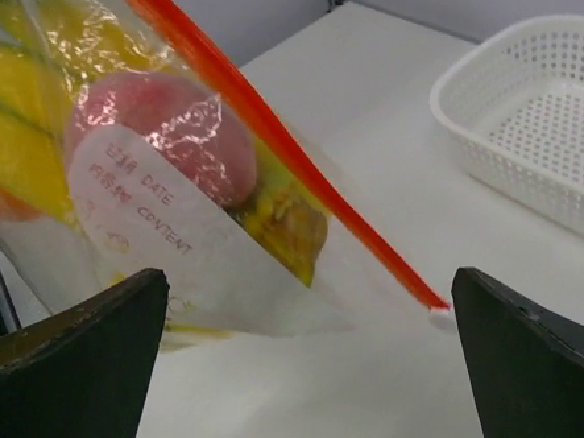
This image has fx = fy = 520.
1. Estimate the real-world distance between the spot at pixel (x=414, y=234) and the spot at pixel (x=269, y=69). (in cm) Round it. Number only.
44
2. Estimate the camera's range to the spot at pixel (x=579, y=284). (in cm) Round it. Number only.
44
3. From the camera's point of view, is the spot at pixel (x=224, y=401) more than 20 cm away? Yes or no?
Yes.
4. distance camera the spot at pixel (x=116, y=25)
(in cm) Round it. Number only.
19
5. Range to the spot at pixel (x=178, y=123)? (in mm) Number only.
183
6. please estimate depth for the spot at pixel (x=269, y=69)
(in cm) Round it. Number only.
84
